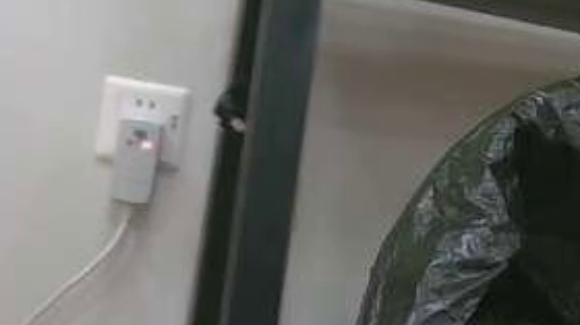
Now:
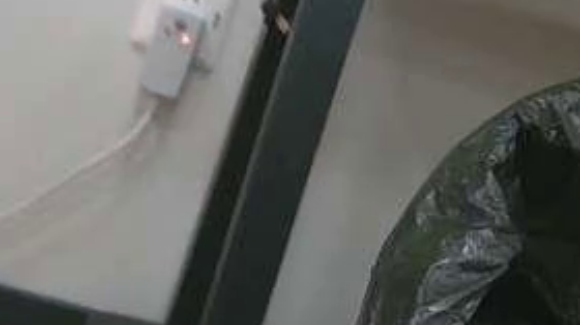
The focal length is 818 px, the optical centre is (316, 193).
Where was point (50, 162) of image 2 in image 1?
[36, 284]
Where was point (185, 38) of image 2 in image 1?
[146, 144]
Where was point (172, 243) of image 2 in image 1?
out of view
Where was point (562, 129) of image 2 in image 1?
moved
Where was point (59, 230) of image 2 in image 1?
out of view
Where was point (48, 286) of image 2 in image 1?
out of view
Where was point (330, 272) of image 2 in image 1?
out of view
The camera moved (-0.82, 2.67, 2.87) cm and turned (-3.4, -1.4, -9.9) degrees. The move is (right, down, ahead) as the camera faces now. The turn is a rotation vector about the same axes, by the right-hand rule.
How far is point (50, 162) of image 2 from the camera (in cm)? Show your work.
In image 1: (36, 284)
Lens distortion: small
Corrected for the turn = (36, 284) rotated by (3.4, 1.4, 9.9) degrees = (52, 188)
Shift in y = 188 − 162 = 26 px
Pixels from centre = 188 − 193 = -5 px
Depth = (focal length × move down − pixels from centre × move ahead) / shift = (818 × 2.67 − (-5) × 2.87) / 26 = (2184.06 − (-14.35)) / 26 = 2198.41 / 26 = 84.6 cm
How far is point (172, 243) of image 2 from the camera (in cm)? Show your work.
In image 1: out of view, so can't triangulate
Estimated depth ≈ 87.5 cm
